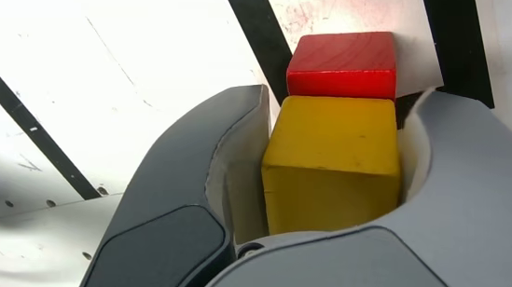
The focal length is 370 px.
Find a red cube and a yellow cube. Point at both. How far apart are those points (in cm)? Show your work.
Red cube: pixel (343, 63), depth ≈ 13.7 cm
Yellow cube: pixel (333, 164), depth ≈ 10.5 cm
Gap across the image ≈ 3.6 cm
Depth gap = 13.7 − 10.5 = 3.2 cm
Total distance = √(gap across the image² + depth gap²) = √(3.6² + 3.2²) = 4.8 cm
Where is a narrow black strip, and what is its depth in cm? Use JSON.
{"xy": [15, 113], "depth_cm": 25.1}
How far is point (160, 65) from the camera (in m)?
0.199
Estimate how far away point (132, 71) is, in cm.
20.5
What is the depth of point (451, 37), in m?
0.154
